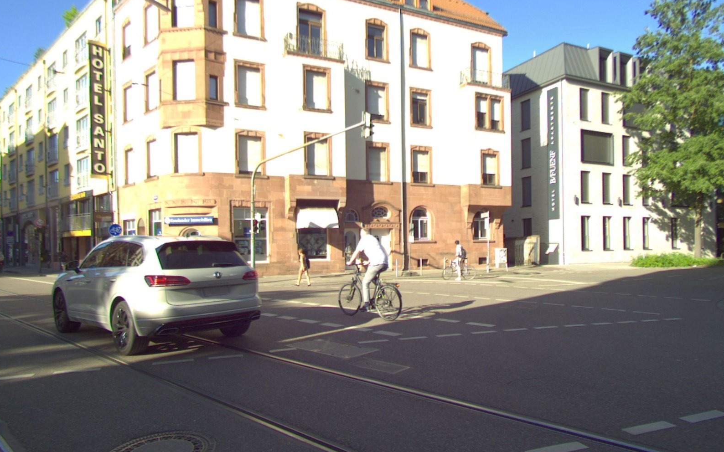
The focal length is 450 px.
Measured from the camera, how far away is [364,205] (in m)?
26.4

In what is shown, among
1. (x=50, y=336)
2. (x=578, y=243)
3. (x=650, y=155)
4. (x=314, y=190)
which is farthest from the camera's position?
(x=650, y=155)

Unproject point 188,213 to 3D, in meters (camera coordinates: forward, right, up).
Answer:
(22.91, -8.70, 0.59)

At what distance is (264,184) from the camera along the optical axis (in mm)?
24038

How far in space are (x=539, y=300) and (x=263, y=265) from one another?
33.1 ft

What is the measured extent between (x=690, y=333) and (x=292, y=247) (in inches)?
755

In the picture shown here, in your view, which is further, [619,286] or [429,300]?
[619,286]

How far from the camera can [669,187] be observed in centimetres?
3454

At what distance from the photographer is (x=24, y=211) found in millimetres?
42348

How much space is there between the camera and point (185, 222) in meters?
22.9

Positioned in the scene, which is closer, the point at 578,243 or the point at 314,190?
the point at 314,190

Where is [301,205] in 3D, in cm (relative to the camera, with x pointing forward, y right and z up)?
(2484, -330, 108)

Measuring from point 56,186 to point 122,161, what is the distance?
1204 centimetres

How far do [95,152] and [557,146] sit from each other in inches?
1220

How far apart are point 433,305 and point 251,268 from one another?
23.7 feet

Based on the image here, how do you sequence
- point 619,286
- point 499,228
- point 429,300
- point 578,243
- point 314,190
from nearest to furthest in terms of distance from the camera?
1. point 429,300
2. point 619,286
3. point 314,190
4. point 499,228
5. point 578,243

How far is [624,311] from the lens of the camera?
10941 millimetres

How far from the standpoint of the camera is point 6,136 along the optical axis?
4802 cm

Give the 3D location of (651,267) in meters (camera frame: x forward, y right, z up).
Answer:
(30.20, 19.36, -2.70)

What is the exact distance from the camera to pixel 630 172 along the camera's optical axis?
1422 inches

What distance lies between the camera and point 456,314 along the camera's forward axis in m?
10.4

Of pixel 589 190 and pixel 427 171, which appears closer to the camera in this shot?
pixel 427 171

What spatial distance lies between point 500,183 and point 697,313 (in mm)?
19528
